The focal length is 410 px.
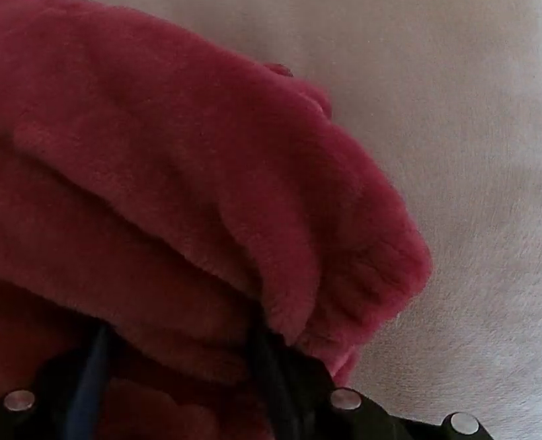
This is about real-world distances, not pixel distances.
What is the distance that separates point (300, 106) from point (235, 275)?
4.5 centimetres

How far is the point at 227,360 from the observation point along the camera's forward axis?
0.344 ft

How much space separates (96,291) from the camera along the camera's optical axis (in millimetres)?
94

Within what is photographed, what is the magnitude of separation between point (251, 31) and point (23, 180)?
0.377ft

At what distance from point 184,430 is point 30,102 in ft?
0.319

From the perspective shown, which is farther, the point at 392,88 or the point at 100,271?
the point at 392,88

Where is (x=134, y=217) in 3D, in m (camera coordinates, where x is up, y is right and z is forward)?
(0.001, -0.033, 0.095)

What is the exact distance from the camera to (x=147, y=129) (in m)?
0.096

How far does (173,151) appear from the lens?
9.6 cm

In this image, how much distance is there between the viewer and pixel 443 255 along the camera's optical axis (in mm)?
147

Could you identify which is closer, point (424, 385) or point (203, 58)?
point (203, 58)

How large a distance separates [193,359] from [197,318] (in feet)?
0.041

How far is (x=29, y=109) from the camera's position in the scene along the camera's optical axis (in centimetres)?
9.2

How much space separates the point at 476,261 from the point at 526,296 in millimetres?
29

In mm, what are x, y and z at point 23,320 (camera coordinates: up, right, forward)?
(-28, -66, 94)

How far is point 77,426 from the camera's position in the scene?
0.227 ft

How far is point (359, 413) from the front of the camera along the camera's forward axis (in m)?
0.075

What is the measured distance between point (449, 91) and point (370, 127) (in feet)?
0.132

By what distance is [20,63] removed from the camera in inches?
3.70

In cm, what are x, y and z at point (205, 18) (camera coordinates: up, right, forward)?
(8.9, -2.5, 16.5)

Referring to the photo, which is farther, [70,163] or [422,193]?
[422,193]
